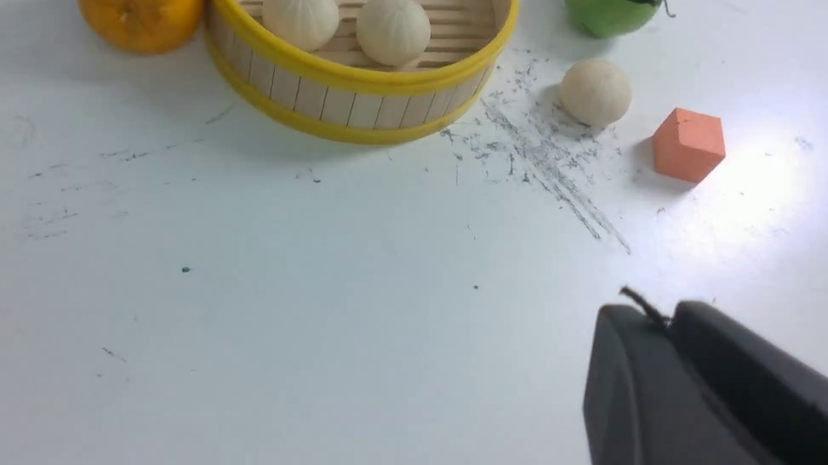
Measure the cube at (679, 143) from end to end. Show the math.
Actual size: about 5.0 cm
Opposite edges: (653, 137), (725, 154)
Size in pixels = sqrt((725 - 653)^2 + (154 - 137)^2) = 74 px
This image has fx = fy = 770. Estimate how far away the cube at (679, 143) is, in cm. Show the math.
Distance from the camera = focal length * actual size / size in pixels = 770 * 5.0 / 74 = 52.0 cm
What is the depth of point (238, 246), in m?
0.464
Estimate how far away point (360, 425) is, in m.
0.417
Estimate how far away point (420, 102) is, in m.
0.499
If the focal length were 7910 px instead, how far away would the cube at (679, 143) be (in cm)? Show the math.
Distance from the camera = focal length * actual size / size in pixels = 7910 * 5.0 / 74 = 534.5 cm
